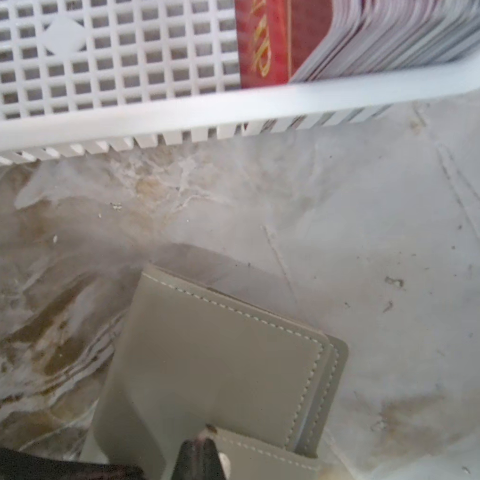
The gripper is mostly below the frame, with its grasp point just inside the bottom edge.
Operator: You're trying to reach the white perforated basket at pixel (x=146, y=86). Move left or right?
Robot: Left
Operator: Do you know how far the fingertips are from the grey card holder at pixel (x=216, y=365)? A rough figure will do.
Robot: Approx. 3 cm
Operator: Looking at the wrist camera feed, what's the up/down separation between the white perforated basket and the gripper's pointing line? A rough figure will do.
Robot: Up by 9 cm
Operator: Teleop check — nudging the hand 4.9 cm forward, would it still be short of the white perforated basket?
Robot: Yes
